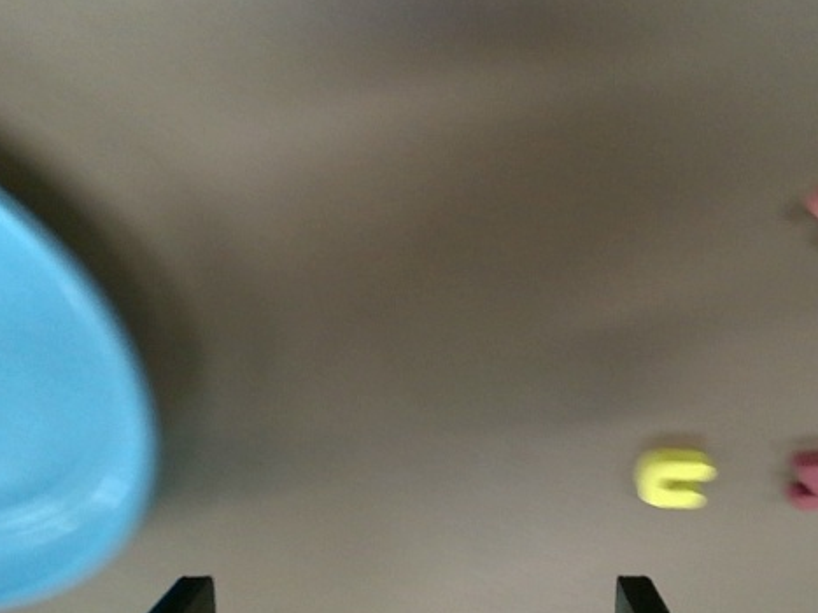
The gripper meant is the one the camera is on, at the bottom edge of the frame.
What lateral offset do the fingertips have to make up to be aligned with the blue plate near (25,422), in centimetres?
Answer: 13.5 centimetres to the left
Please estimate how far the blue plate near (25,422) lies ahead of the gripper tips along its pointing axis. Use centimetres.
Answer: 6.2 centimetres
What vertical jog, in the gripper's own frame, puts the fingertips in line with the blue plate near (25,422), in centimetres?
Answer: 2.7 centimetres up
